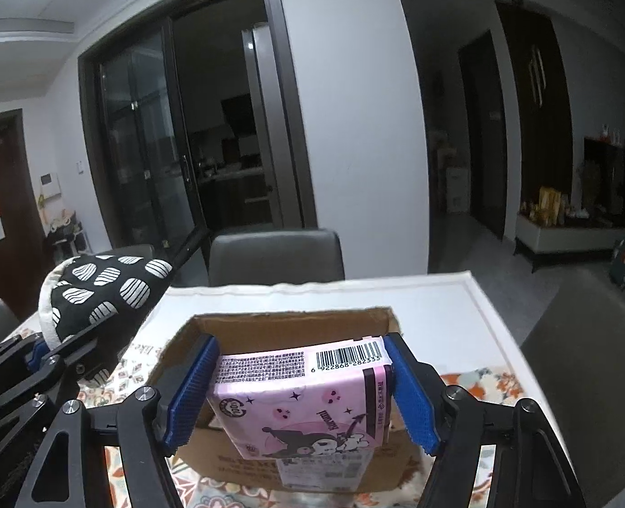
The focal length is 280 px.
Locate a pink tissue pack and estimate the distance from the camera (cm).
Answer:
[307, 403], 9.5 cm

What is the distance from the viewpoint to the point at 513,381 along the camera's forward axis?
0.964ft

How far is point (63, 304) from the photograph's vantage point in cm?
9.7

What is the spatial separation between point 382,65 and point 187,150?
1.171 m

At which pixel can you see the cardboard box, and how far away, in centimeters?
(290, 325), 29.3 centimeters

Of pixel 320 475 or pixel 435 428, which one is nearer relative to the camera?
pixel 435 428

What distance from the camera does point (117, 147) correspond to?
1504mm

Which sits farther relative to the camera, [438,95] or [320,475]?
[438,95]

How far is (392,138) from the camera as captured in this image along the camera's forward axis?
1.216 meters

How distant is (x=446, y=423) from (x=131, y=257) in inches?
7.26

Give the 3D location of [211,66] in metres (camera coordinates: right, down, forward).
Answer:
(-1.274, -2.445, 2.854)

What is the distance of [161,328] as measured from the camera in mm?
543

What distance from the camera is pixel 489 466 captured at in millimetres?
197

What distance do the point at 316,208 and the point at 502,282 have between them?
4.899ft

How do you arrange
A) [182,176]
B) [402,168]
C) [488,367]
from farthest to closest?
[182,176] > [402,168] > [488,367]

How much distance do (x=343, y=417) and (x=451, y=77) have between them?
3829mm

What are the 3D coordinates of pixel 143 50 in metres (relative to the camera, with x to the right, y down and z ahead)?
(-1.070, -1.345, 1.201)

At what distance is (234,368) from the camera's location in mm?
101

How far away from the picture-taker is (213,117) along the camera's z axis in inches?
124.76
